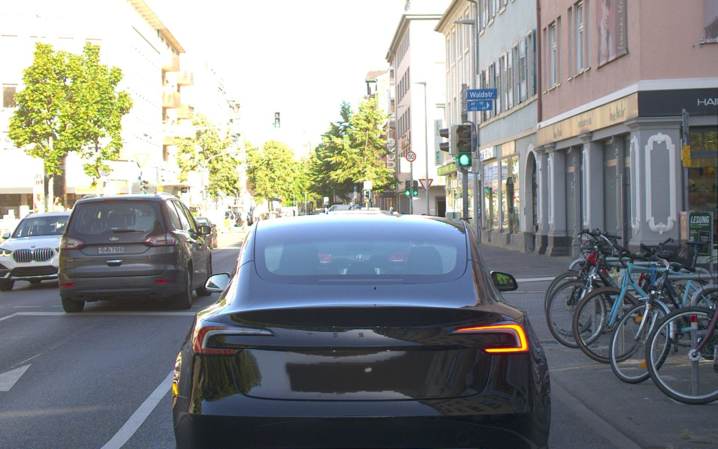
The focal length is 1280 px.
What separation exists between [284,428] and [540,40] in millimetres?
36944

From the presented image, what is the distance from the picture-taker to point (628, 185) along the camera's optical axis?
29476 mm

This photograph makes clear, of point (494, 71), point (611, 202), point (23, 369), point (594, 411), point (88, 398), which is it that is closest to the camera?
point (594, 411)

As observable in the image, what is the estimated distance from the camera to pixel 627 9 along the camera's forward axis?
2865 cm

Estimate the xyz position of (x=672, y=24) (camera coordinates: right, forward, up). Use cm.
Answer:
(653, 2648, 401)

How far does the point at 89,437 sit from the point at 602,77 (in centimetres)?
2479

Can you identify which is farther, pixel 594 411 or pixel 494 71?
pixel 494 71

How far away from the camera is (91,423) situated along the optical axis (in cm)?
899

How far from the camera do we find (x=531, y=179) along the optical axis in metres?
43.3

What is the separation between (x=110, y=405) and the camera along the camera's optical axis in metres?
9.84

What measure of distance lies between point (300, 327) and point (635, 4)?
78.2 ft

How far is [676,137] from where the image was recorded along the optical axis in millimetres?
26388

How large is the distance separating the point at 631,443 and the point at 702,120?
62.5 ft

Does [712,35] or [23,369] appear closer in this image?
[23,369]

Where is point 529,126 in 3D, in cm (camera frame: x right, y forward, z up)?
(589, 4372, 317)

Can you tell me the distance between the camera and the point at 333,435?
216 inches

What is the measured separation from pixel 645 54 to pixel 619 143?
4.42 m

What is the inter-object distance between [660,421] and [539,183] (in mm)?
33665

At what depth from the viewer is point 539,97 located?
136 ft

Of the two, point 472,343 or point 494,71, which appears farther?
point 494,71

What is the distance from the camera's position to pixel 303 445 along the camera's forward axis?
5.51 meters

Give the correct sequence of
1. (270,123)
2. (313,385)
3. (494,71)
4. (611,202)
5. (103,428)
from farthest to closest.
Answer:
1. (270,123)
2. (494,71)
3. (611,202)
4. (103,428)
5. (313,385)

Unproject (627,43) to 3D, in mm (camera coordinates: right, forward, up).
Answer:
(6074, 28709, 3929)
